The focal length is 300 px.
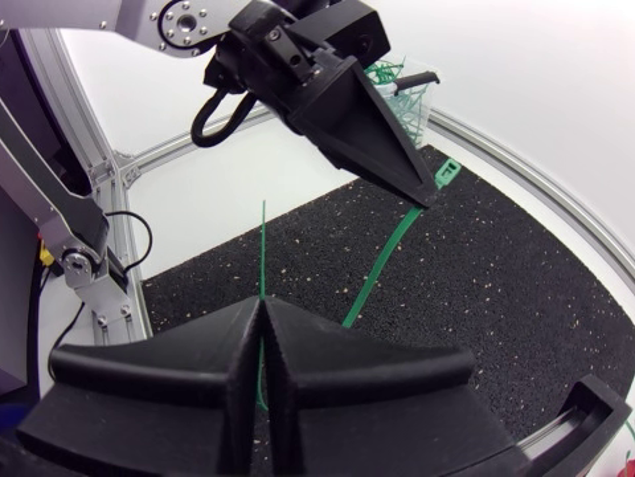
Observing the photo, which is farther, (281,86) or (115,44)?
(115,44)

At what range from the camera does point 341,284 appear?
374mm

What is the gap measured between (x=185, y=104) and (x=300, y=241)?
465 millimetres

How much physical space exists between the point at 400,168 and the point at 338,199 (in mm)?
336

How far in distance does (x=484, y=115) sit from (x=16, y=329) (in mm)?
1768

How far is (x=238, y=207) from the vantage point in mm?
499

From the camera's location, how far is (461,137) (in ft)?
1.943

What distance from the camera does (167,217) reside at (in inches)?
19.52

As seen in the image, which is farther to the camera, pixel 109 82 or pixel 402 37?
pixel 402 37

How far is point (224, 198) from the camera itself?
519 millimetres

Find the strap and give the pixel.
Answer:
(377, 270)

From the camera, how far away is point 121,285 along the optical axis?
0.330 meters

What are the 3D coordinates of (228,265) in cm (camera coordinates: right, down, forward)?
(-12.3, 3.8, 40.3)

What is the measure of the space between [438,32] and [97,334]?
2.728 ft

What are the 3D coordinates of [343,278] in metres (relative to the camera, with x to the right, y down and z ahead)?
(0.033, 0.051, 0.380)

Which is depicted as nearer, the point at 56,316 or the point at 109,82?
the point at 56,316

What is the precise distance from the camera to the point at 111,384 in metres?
0.034

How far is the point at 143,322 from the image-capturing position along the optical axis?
1.054 feet
